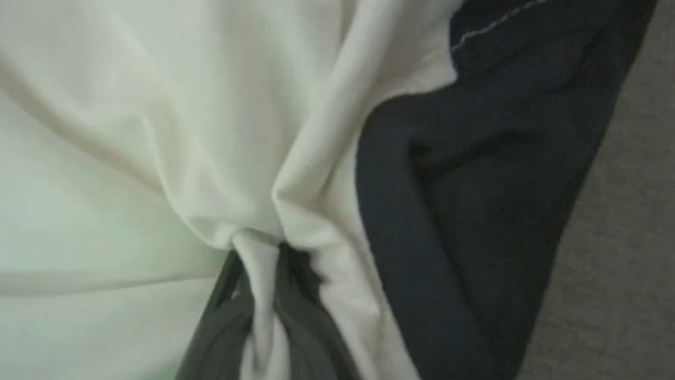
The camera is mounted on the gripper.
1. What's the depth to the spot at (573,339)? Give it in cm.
Approximately 10.4 cm.
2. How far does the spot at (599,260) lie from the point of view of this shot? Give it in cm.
About 10.8 cm.
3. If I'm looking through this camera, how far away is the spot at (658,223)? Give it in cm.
10.9 cm from the camera.
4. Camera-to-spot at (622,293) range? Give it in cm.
Somewhere near 10.5 cm.
